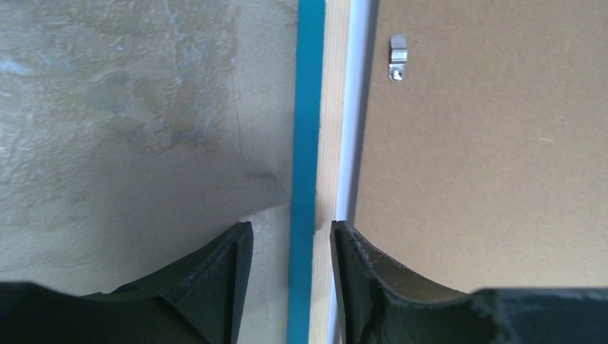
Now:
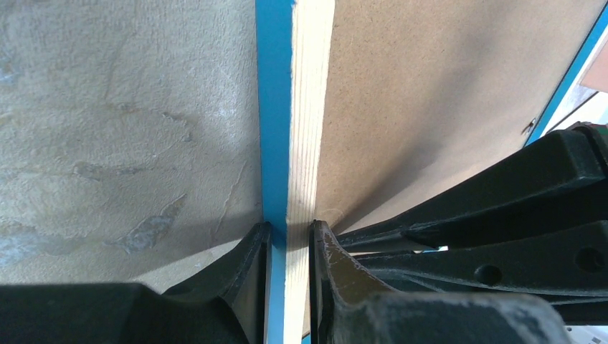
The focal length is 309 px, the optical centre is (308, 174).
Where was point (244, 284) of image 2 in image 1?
on the gripper
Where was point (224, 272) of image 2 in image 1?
on the gripper
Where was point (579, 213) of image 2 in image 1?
out of view
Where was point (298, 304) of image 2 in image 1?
out of view
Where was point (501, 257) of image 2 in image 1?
out of view
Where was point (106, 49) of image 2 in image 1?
out of view
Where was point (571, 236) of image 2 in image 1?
out of view
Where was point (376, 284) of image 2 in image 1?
on the gripper
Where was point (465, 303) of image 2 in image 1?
on the gripper
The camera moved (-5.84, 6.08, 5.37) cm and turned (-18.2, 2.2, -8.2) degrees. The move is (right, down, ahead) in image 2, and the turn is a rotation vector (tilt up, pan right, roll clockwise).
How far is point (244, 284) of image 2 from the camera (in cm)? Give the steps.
In image 1: it moves with the camera, so can't triangulate
Depth: about 8.3 cm
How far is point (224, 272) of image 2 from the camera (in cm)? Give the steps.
In image 1: it moves with the camera, so can't triangulate
Depth: about 8.3 cm
